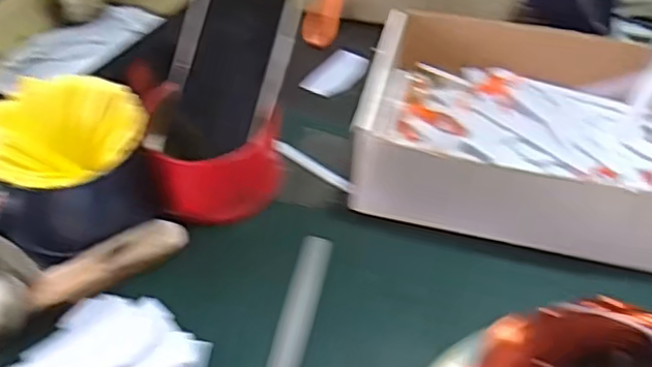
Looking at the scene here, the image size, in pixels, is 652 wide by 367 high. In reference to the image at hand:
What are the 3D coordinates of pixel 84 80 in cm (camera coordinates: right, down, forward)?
(-17.2, -7.3, 46.3)

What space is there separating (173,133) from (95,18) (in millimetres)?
229

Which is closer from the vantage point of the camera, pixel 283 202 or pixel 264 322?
pixel 264 322

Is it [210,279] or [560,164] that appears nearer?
[210,279]

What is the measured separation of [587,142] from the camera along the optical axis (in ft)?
1.727

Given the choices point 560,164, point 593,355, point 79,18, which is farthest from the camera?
point 79,18

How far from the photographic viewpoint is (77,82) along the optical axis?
1.519 feet

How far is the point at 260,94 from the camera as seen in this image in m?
0.495

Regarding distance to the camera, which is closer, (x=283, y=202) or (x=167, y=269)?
(x=167, y=269)

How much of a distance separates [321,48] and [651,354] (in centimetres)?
48.0

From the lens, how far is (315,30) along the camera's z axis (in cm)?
67.5

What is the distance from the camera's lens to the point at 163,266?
0.466 metres

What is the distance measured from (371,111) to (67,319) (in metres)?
0.251

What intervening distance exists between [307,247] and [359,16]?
302mm

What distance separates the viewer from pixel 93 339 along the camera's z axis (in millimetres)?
422

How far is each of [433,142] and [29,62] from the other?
0.376 meters

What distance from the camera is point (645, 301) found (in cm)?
46.3

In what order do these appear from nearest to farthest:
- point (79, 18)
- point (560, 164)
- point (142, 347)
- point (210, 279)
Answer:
point (142, 347)
point (210, 279)
point (560, 164)
point (79, 18)

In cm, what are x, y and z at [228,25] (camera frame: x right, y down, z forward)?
(-7.6, -12.1, 50.4)

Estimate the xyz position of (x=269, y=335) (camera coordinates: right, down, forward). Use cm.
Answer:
(-3.8, 10.0, 43.3)

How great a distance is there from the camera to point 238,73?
501 millimetres

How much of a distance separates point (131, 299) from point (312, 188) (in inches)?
6.54

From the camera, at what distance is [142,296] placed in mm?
447
